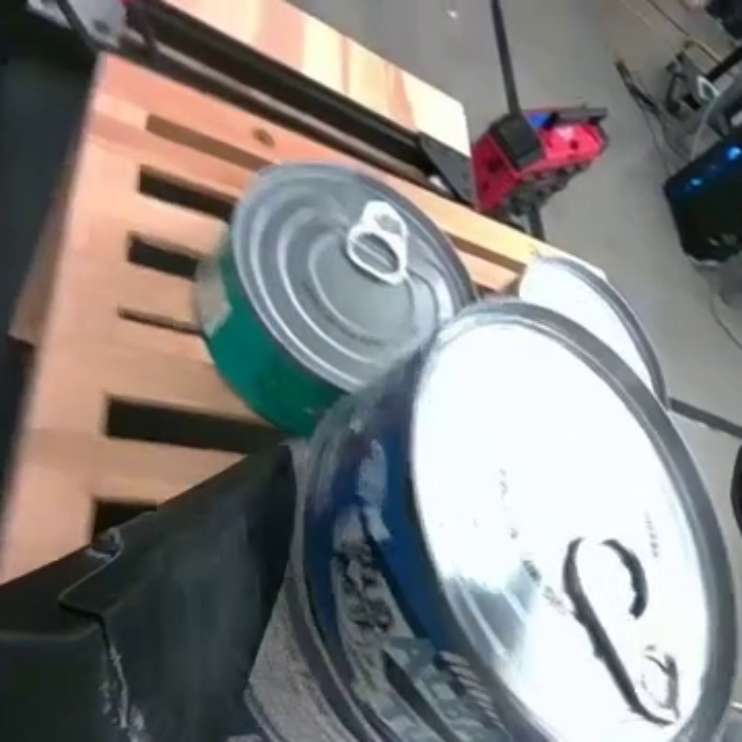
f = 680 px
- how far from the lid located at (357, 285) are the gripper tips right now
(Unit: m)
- 0.111 metres
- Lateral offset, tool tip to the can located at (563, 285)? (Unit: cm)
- right: 2.8 centimetres
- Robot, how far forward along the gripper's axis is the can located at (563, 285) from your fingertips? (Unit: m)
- 0.168 metres
